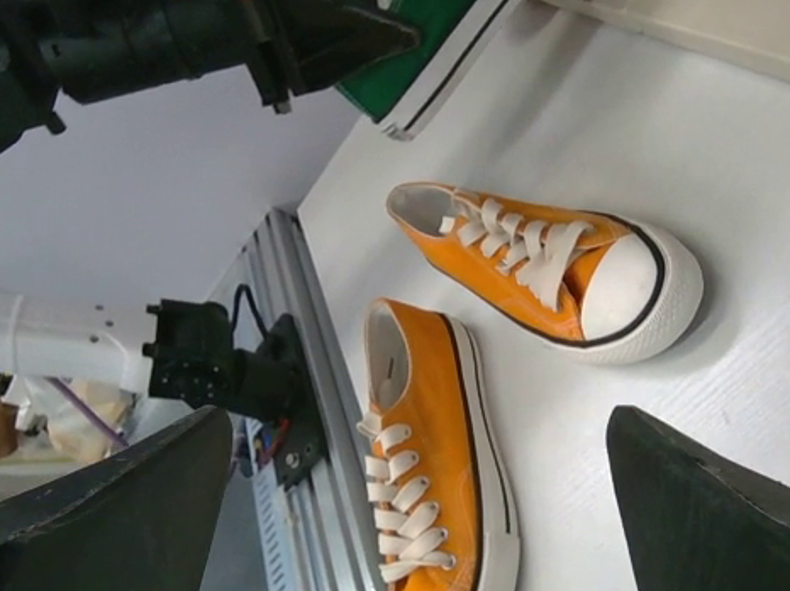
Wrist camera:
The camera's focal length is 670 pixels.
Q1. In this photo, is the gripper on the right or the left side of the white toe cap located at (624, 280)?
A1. left

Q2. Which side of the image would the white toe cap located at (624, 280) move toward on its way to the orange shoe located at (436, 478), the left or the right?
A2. left

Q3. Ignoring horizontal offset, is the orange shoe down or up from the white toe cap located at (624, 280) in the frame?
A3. down

